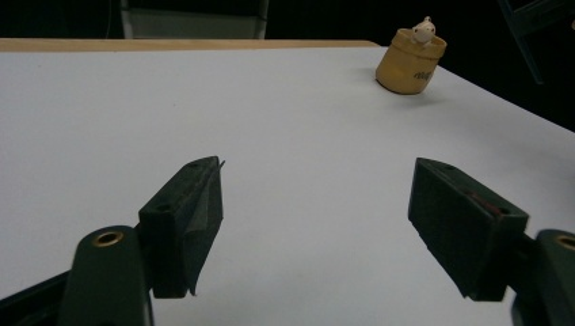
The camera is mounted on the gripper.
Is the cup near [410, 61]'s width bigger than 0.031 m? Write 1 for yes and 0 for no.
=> 1
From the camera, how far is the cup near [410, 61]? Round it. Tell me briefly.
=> About 0.42 m from the camera.
